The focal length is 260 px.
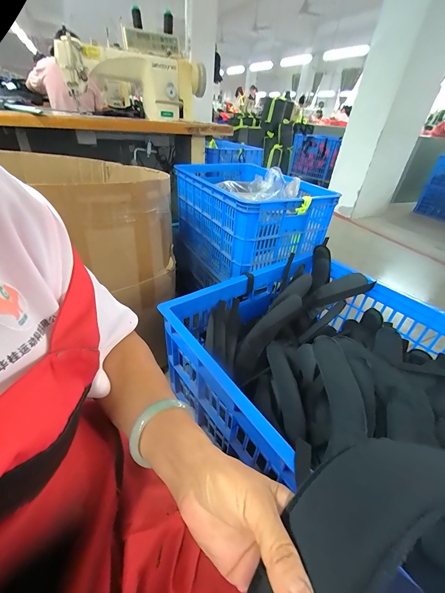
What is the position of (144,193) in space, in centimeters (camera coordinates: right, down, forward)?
(-19.6, -25.9, 65.7)

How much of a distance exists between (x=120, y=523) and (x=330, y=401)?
0.47 m

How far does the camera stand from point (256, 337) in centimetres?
75.7

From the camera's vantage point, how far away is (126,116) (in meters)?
1.13

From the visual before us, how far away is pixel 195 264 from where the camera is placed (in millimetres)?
1132

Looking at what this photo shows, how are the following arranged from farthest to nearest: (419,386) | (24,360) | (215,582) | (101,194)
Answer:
(419,386), (101,194), (215,582), (24,360)

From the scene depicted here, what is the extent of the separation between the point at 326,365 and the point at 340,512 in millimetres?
428

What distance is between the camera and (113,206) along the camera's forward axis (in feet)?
2.02

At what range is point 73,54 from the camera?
0.94 metres

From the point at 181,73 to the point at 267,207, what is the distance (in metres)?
0.80

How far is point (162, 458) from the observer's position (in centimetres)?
24.4

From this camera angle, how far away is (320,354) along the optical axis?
24.08 inches

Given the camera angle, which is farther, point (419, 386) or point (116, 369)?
point (419, 386)

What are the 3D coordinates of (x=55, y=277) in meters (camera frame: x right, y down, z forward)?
(-0.135, -0.016, 0.210)

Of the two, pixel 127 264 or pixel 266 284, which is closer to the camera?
pixel 127 264

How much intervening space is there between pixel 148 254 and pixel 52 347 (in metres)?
0.57

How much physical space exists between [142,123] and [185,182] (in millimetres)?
352

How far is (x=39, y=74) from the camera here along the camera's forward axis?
1817 millimetres

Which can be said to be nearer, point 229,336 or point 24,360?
point 24,360

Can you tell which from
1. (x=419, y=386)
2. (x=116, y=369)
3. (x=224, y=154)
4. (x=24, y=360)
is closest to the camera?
(x=24, y=360)

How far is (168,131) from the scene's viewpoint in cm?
111.4

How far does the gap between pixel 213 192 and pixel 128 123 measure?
57.6 centimetres

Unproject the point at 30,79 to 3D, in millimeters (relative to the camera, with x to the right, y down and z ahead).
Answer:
(-1378, -1558, 1873)
